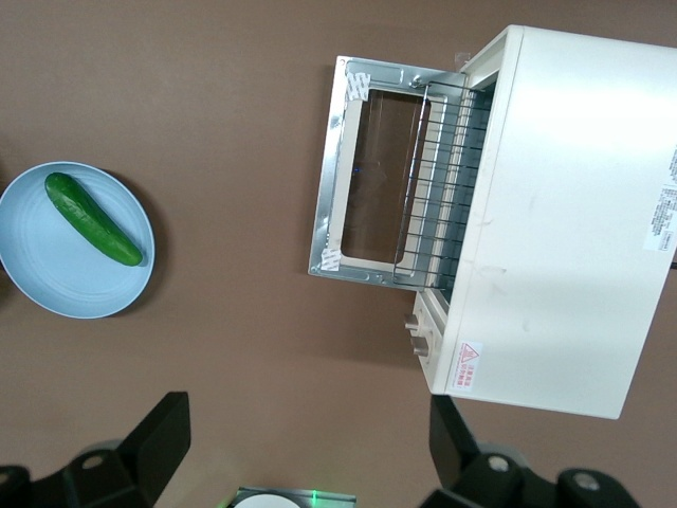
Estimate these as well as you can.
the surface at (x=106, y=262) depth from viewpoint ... 593 mm.
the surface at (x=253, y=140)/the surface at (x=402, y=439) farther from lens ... The surface at (x=402, y=439).
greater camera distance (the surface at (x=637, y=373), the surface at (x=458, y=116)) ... The surface at (x=637, y=373).
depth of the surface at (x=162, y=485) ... 114 mm.
